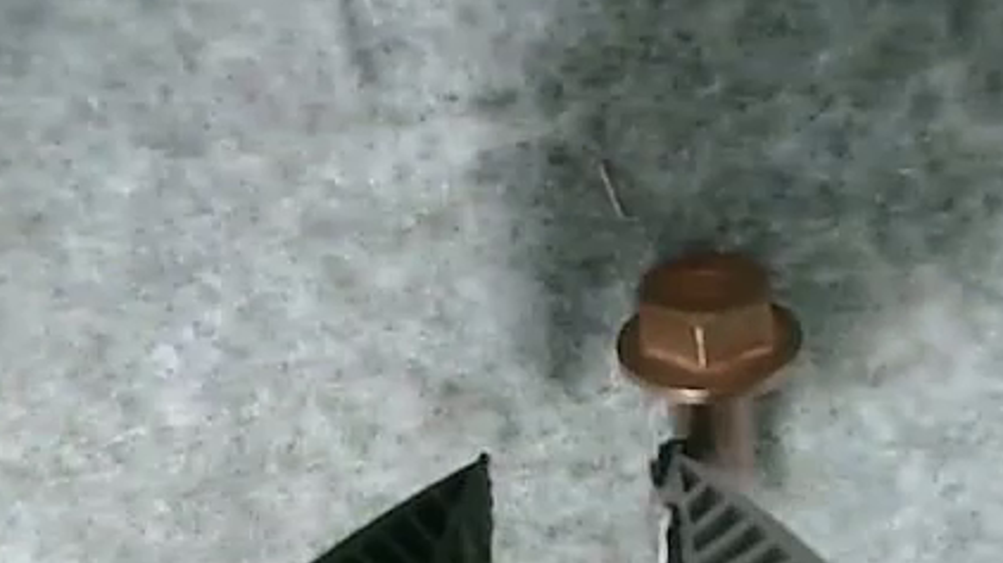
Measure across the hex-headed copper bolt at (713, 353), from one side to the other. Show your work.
Real size ≈ 1.8 cm
Edge pixels: (630, 321), (778, 378)
Size in pixels = √((778 - 630)² + (378 - 321)²) = 159 px
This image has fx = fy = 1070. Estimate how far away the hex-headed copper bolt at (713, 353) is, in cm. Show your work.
Distance = focal length × real size / size in pixels = 1070 × 1.8 / 159 = 12.1 cm
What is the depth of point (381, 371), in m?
0.129
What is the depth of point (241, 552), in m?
0.140
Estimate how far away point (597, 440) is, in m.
0.135
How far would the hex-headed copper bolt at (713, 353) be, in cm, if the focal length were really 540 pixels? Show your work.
Distance = focal length × real size / size in pixels = 540 × 1.8 / 159 = 6.1 cm
